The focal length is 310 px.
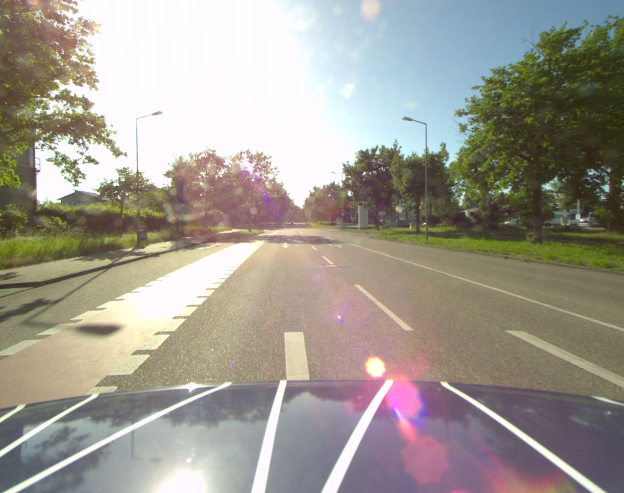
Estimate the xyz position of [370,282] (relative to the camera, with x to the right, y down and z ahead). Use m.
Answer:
(1.47, 0.92, 8.47)

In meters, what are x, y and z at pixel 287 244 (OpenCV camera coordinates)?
(-1.78, -0.16, 21.34)

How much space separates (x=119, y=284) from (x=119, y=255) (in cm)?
769

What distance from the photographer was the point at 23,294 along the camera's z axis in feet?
24.2

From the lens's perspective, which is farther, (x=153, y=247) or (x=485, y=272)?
(x=153, y=247)

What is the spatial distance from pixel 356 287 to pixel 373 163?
3226 centimetres

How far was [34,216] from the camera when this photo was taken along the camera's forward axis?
2299cm

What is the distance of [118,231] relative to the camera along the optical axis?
25.3 m

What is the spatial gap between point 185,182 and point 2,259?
22.5m

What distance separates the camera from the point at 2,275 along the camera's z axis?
934 centimetres

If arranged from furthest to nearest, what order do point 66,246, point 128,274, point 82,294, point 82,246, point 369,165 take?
1. point 369,165
2. point 82,246
3. point 66,246
4. point 128,274
5. point 82,294

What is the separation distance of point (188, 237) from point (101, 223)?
7.48 metres

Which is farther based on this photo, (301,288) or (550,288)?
(550,288)

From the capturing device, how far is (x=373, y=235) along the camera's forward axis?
34080mm

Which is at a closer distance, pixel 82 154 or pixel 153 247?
pixel 82 154

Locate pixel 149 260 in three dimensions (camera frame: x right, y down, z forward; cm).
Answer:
(-762, 67, 1397)

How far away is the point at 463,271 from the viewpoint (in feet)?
36.2

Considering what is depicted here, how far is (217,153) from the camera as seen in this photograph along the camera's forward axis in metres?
43.4

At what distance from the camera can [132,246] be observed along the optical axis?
18612mm

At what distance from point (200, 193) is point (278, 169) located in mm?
11208

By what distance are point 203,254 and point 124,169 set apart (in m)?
11.0

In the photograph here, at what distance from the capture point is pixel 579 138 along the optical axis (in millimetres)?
12685

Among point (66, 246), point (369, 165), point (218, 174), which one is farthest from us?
point (218, 174)
